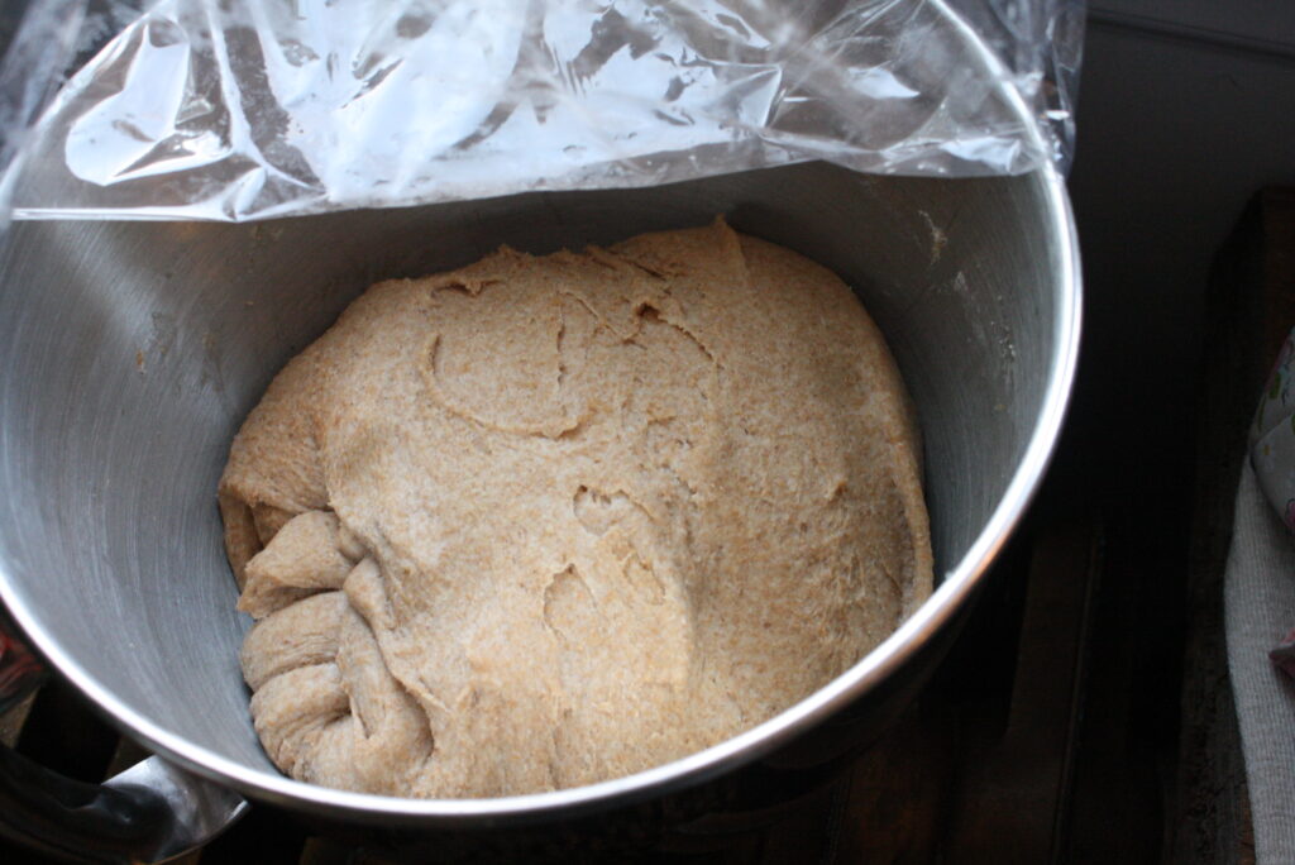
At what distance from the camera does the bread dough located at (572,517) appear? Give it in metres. Relative to the camera, the bread dough located at (572,517) sits at a depth of 0.428 m.
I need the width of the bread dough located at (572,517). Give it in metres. The bread dough located at (572,517) is roughly 0.175 m across.
